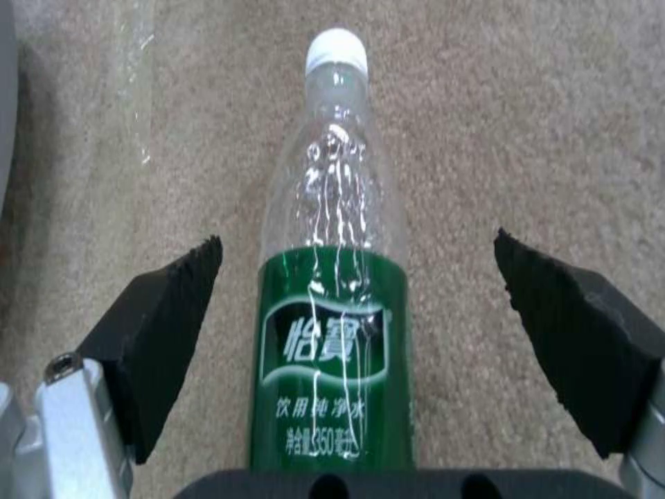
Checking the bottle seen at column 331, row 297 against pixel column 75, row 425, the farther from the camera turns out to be the bottle seen at column 331, row 297.
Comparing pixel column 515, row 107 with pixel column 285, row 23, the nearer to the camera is pixel column 515, row 107.
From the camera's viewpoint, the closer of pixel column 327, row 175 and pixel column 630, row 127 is pixel column 327, row 175.
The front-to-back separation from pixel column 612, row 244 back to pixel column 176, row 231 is 5.8 cm.
